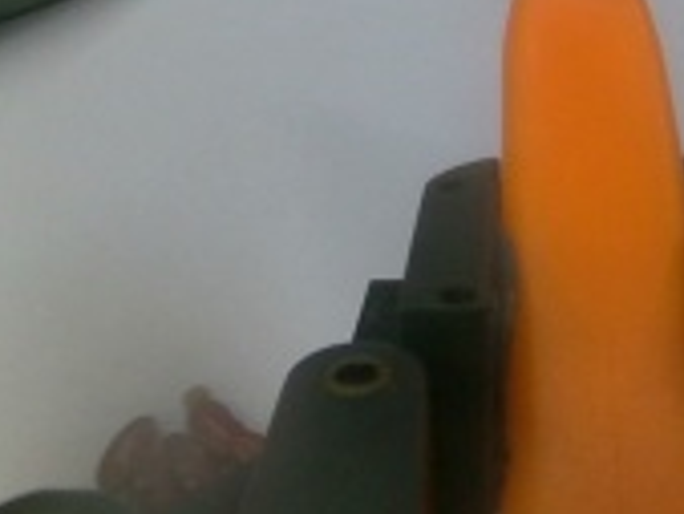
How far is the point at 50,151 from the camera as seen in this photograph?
0.839ft

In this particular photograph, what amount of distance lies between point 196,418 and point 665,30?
0.159 metres

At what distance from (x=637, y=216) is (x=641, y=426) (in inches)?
0.90

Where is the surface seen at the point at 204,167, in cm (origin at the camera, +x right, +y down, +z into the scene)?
(-3.4, -2.4, 23.8)

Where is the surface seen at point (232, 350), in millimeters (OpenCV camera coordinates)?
(-22, 20, 199)

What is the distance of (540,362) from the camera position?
0.084 m

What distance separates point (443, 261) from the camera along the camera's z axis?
8.5cm

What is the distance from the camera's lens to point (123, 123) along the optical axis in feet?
0.843

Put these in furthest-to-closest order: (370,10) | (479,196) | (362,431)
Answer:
(370,10) > (479,196) > (362,431)

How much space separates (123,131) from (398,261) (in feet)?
0.313

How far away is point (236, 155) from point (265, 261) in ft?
0.127

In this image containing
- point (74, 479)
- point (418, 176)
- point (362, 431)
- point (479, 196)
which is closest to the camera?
point (362, 431)

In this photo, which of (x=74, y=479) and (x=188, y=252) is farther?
(x=188, y=252)

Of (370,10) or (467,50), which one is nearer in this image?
(467,50)

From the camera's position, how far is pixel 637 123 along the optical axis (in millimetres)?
92

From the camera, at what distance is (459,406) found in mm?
78

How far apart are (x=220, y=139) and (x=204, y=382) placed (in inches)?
2.98

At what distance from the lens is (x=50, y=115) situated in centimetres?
26.7

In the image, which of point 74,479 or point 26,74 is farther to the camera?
point 26,74

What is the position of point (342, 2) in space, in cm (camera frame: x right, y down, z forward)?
(0.0, -7.9, 27.3)

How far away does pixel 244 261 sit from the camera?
214 mm

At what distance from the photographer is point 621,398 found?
79mm

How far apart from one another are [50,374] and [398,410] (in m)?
0.153
